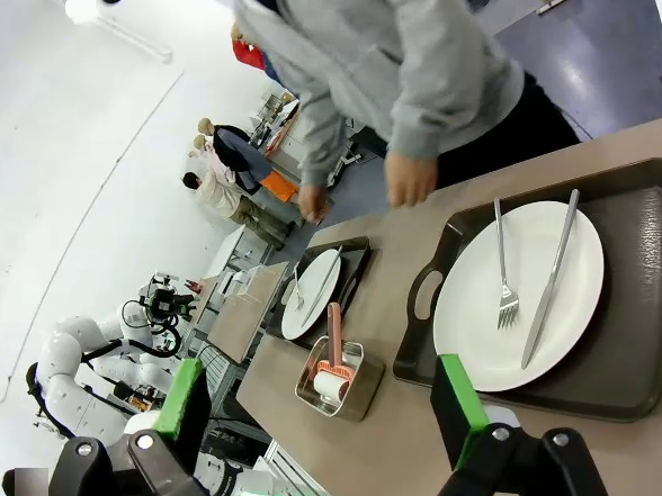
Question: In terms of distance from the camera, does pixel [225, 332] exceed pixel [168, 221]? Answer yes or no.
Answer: No

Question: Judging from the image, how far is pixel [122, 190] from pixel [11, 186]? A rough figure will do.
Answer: ~5ft

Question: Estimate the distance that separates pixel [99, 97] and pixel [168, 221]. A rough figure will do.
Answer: My estimate is 6ft.

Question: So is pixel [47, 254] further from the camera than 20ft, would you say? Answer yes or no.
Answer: No

